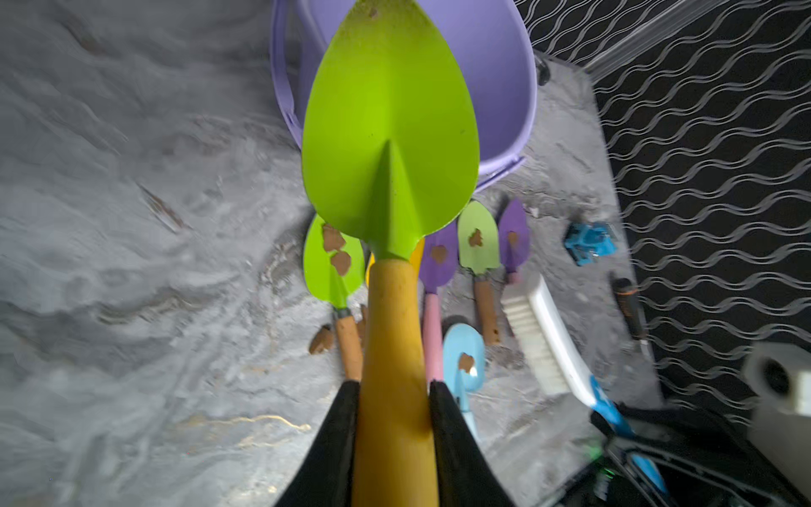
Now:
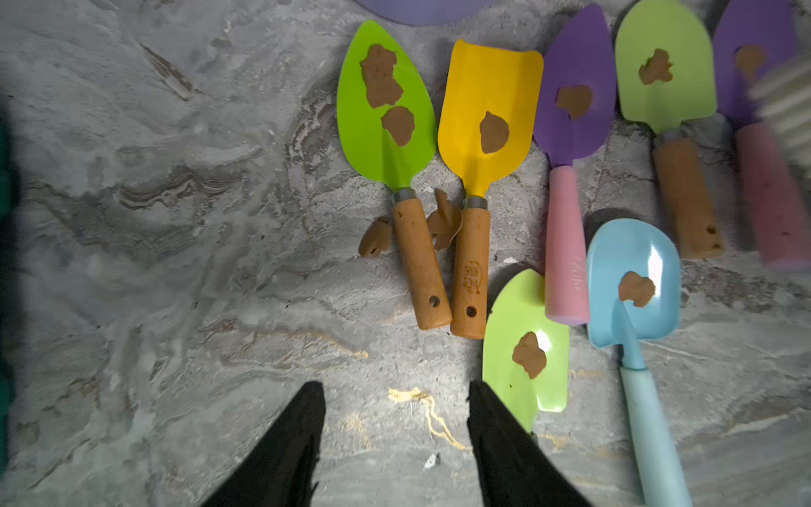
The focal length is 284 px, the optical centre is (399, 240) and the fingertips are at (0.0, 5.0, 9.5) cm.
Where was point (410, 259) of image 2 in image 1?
[347, 358]
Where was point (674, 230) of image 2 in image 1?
[482, 330]
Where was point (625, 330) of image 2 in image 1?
[460, 388]
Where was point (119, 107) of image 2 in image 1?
[107, 235]
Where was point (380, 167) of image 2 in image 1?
[328, 290]
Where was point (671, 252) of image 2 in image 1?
[480, 341]
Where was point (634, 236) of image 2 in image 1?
[464, 333]
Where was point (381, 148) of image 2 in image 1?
[329, 277]
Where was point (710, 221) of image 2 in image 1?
[495, 326]
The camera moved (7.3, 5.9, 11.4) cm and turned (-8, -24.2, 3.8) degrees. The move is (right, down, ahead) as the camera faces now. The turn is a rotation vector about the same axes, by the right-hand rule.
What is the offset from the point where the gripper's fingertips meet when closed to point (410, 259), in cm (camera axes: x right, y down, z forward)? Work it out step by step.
Same point in image 1: (347, 358)
Lens distortion: small
With the camera's turn undone = (347, 358) rotated by (8, 24.2, -3.8) degrees = (475, 314)
Disparity in x = 475 − 410 = 65 px
Pixels from centre = 475 − 399 = 76 px
Depth = (focal length × move right − pixels from centre × move ahead) ÷ disparity = (284 × 7.3 − 76 × 11.4) ÷ 65 = (2073.2 − 866.4) ÷ 65 = 1206.8 ÷ 65 = 18.6 cm
Right of the camera = (x − centre x) × depth ÷ focal length = (410 − 399) × 18.6 ÷ 284 = 0.7 cm
Down from the camera = (y − centre y) × depth ÷ focal length = (259 − 240) × 18.6 ÷ 284 = 1.2 cm
Offset = (right, down, depth) − fingertips = (0.7, 1.2, 18.6) − (0.0, 5.0, 9.5) = (0.7, -3.8, 9.1) cm
Is that point where the fingertips would close? no
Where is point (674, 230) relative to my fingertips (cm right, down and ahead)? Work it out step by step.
Same point in image 1: (482, 330)
Lens distortion: small, but non-square pixels can throw off triangulation
Depth by eye ≈ 20.4 cm
Right of the camera ≈ 19.9 cm
Down from the camera ≈ -0.6 cm
Offset = (right, down, depth) − fingertips = (19.9, -0.6, 20.4) − (0.0, 5.0, 9.5) = (19.9, -5.6, 10.9) cm
Is that point where the fingertips would close? no
